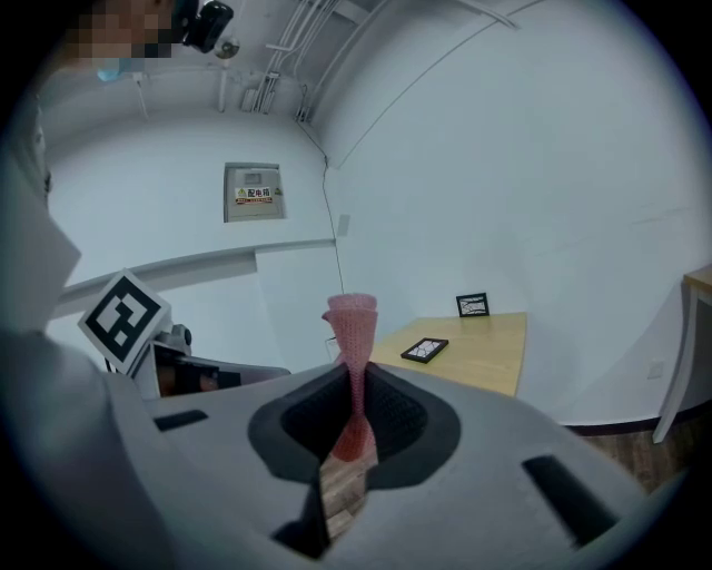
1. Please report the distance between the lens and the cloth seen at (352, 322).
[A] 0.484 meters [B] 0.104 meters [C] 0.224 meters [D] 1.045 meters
[B]
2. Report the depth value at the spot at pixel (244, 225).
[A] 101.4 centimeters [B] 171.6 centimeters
[A]
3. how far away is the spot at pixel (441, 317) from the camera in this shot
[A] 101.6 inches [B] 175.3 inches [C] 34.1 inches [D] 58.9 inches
[C]
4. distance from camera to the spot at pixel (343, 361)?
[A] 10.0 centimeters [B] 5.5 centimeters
[A]
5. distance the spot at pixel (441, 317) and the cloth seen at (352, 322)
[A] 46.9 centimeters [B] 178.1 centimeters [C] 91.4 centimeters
[C]
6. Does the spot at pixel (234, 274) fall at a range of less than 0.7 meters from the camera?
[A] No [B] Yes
[A]
